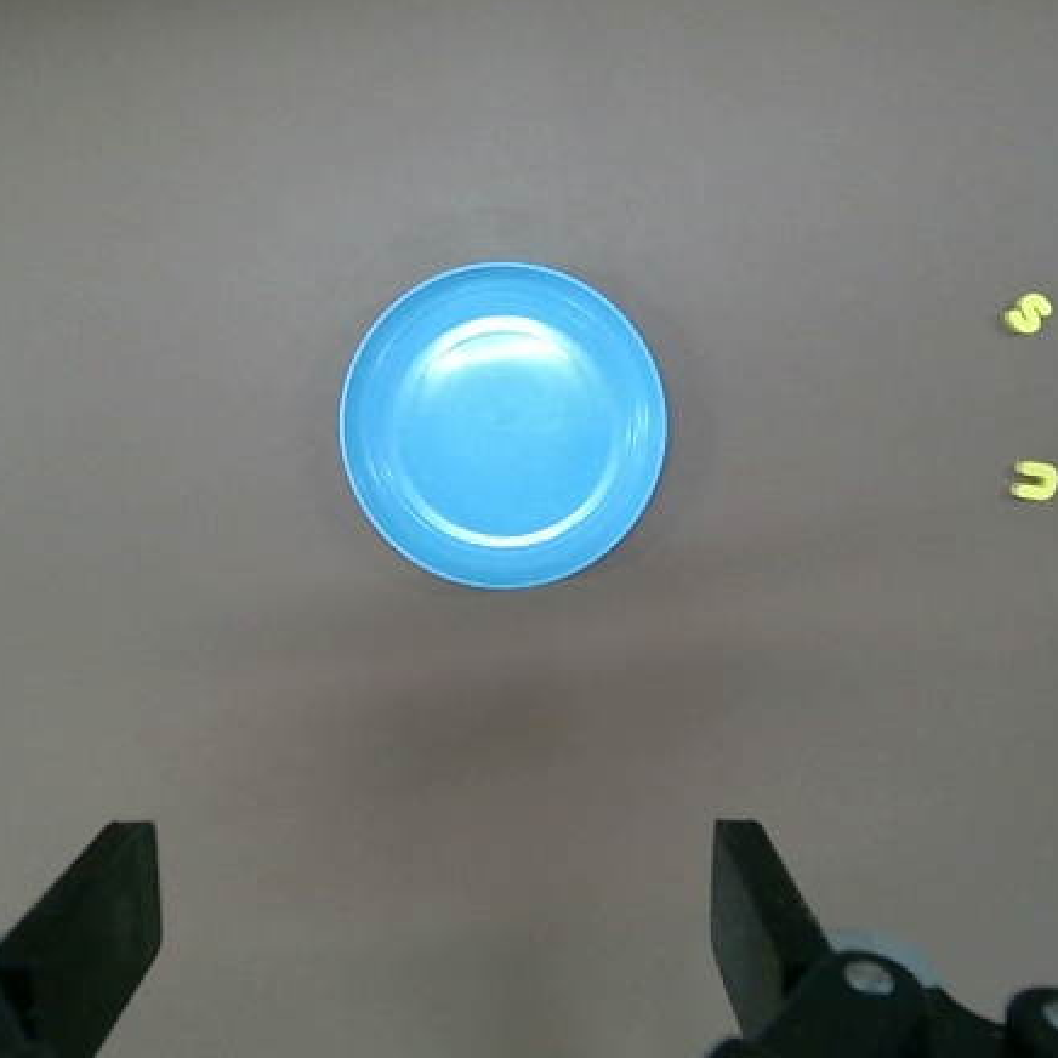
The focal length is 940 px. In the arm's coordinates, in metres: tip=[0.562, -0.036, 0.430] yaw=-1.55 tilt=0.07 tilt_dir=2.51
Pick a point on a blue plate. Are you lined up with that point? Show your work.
Blue plate: at (503, 416)
Going straight down, the gripper lands at: (510, 487)
Offset right in the picture ≈ -0.004 m
Offset up in the picture ≈ 0.045 m
Picture right, in the arm's axes = (cos(yaw), sin(yaw)) = (cos(-1.55), sin(-1.55)) = (0.021, -1.000)
Picture up, in the arm's axes = (-sin(yaw), cos(yaw)) = (1.000, 0.021)
Move = offset right · picture right + offset up · picture up = -0.004 · (0.021, -1.000) + 0.045 · (1.000, 0.021) = (0.045, 0.005) m
Target = tip + move = (0.562, -0.036) + (0.045, 0.005) = (0.607, -0.031) m
Length of the move = √(0.045² + 0.005²) = 0.045 m
Lined up (within 0.02 m)? 0.045 ≥ 0.02, so no
